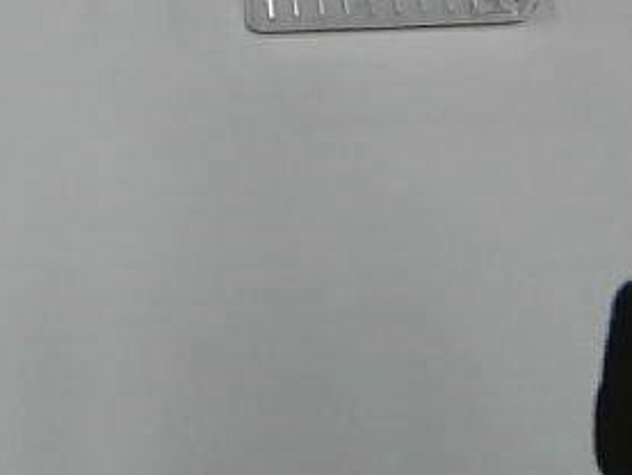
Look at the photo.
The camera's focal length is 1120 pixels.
Let me know the depth of the surface at (167, 220). Measure in cm. Leave out the unit.
42.1

Camera-to-surface at (174, 467) range (cm)? Leave out the unit.
37.2

How far does the surface at (14, 85) lie from the point of view of this shot (cm)? Leave out the unit.
44.7

Say the depth of the surface at (489, 224). Measure in cm. Leave out the unit.
43.6

